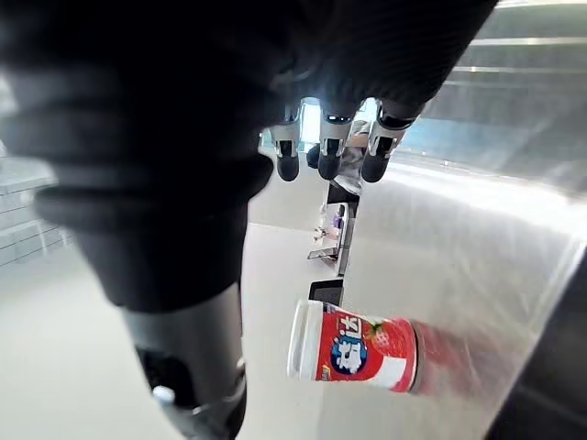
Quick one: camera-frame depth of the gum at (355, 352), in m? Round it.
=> around 0.21 metres
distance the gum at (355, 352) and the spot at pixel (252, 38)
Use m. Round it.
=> around 0.21 metres
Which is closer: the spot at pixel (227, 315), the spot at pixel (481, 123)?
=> the spot at pixel (227, 315)
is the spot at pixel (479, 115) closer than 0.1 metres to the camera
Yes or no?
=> no
